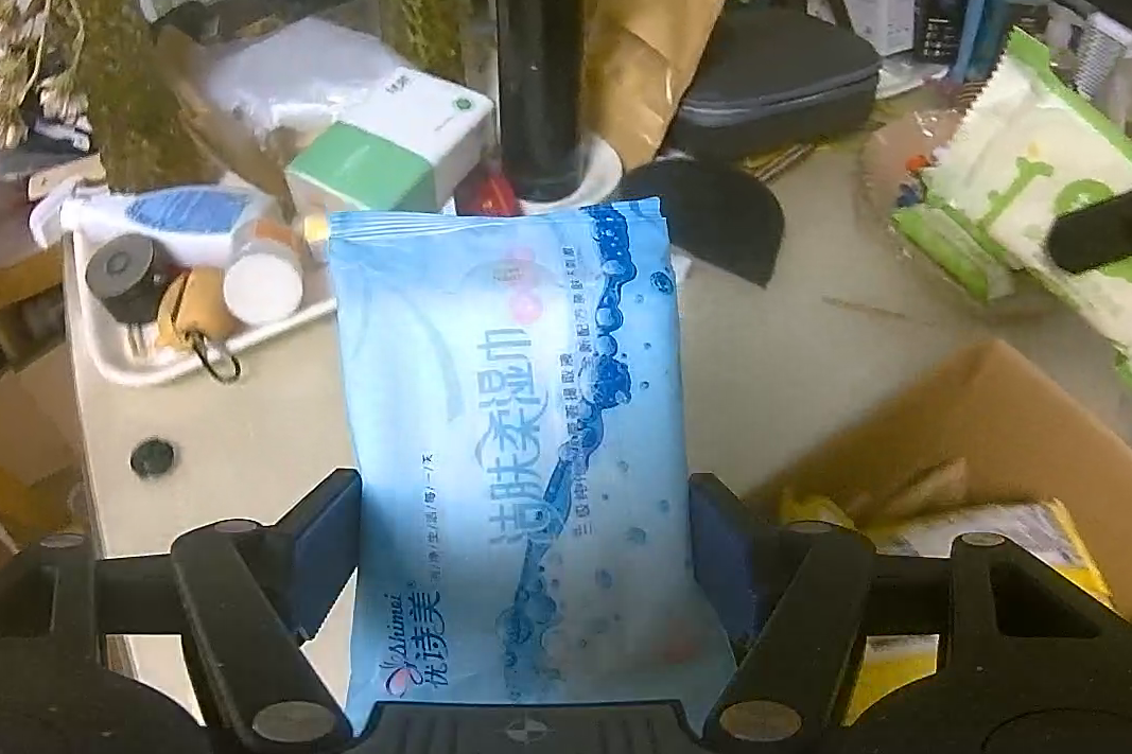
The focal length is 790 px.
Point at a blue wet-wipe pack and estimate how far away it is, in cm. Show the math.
Location: (517, 439)
Edges: (360, 472), (685, 459)
Size in pixels = sqrt((685 - 360)^2 + (472 - 459)^2) = 325 px
Actual size ≈ 6.3 cm
Distance = focal length * actual size / size in pixels = 790 * 6.3 / 325 = 15.3 cm
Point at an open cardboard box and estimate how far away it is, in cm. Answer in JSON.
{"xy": [989, 450], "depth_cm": 30.3}
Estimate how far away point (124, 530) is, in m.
0.42
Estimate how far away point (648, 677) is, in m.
0.13
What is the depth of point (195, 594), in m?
0.08
